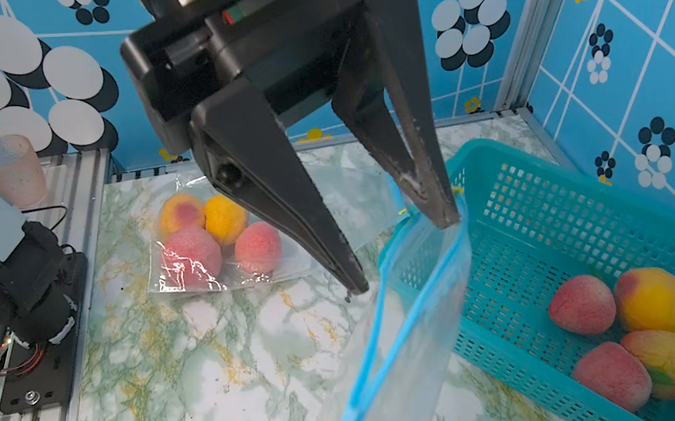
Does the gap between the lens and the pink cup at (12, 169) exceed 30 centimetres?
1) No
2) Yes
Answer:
2
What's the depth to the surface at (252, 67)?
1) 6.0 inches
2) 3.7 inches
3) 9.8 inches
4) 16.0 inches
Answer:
1
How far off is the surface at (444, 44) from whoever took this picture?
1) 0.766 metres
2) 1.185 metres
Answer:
1
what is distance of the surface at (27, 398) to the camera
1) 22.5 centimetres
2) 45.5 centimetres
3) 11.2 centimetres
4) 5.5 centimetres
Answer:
2
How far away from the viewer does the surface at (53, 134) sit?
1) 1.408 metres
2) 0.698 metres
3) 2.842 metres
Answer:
2
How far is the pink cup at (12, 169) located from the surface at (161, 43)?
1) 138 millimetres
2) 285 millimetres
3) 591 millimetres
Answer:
3
